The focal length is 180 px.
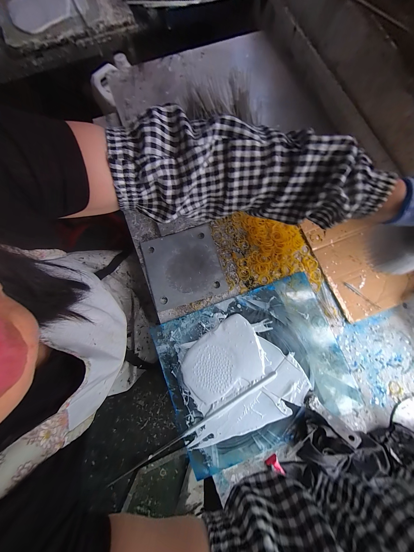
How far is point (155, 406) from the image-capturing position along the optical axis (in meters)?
1.089

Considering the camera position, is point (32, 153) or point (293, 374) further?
point (293, 374)

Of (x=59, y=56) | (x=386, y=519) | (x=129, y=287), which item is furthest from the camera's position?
(x=59, y=56)

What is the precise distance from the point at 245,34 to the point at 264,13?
0.311ft

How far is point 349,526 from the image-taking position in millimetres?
139

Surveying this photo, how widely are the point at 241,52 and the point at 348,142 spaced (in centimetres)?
80.6

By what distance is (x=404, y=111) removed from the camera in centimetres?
41.5

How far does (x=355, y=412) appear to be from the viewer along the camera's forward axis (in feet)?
1.407

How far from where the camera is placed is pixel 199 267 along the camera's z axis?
1.577 ft

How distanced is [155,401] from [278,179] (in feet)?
4.277

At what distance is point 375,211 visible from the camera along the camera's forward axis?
20.6cm

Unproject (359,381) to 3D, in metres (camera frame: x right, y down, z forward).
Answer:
(0.371, 0.256, 0.441)

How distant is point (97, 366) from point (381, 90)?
2.666 feet

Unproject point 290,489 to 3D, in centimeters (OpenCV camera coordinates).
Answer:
(7.4, 19.0, 16.1)

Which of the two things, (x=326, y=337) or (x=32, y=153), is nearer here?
(x=32, y=153)

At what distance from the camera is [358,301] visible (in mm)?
466

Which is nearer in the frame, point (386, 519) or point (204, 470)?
point (386, 519)

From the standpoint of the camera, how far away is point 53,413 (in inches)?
6.96

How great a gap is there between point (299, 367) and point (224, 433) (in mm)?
230

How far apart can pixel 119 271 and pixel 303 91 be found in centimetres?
82.7

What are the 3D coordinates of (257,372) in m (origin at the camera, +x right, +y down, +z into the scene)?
(0.121, 0.231, 0.434)

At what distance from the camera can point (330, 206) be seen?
215 mm

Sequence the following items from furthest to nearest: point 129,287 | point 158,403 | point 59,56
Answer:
point 158,403
point 59,56
point 129,287
